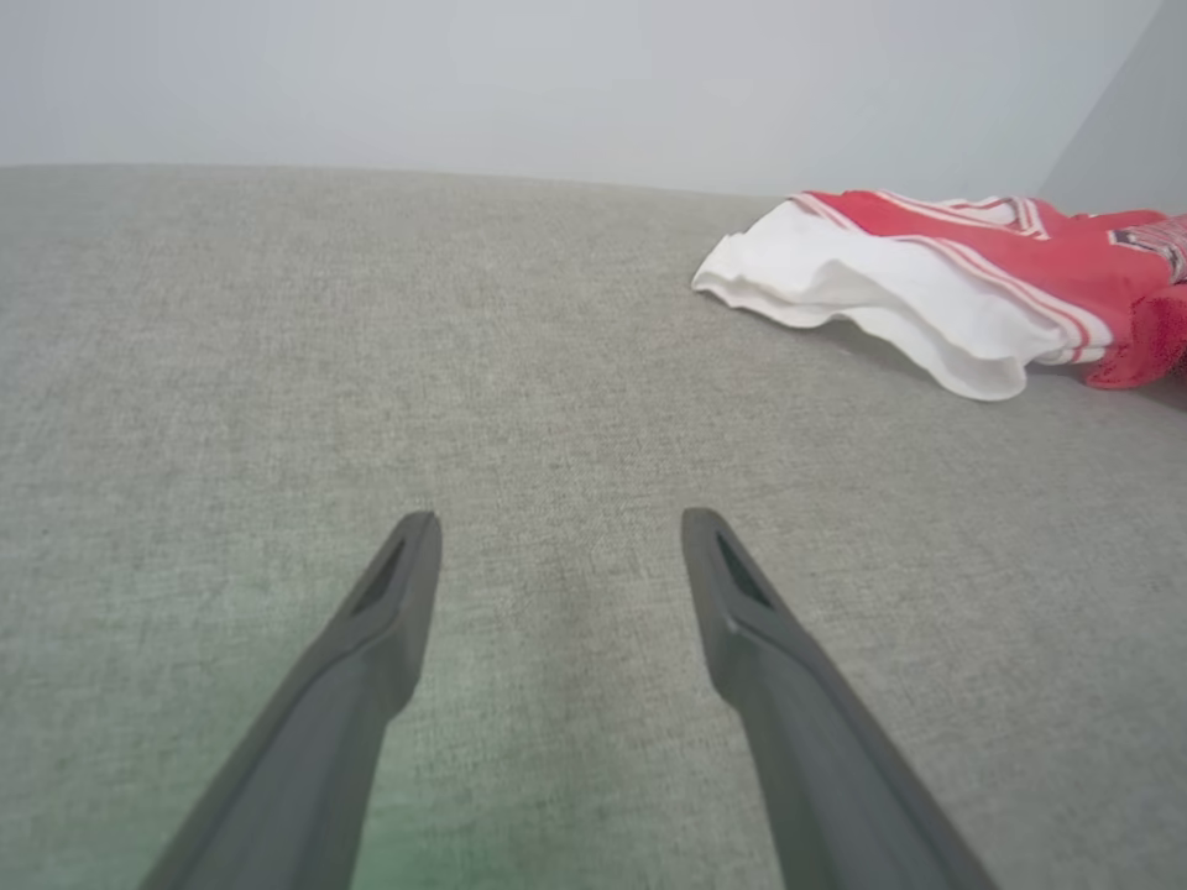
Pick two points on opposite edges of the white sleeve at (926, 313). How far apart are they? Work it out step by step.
Physical size ≈ 12.3 cm
Endpoints: (727, 236), (1036, 356)
Size in the image = √((1036 - 727)² + (356 - 236)²) = 331 px
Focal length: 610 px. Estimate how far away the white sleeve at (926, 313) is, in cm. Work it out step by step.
Distance from the camera = focal length · physical size / size in the image = 610 · 12.3 / 331 = 22.7 cm
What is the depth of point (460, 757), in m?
0.119
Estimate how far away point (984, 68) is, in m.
0.537
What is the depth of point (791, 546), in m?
0.161
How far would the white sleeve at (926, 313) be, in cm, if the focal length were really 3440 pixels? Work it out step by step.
Distance from the camera = focal length · physical size / size in the image = 3440 · 12.3 / 331 = 127.8 cm
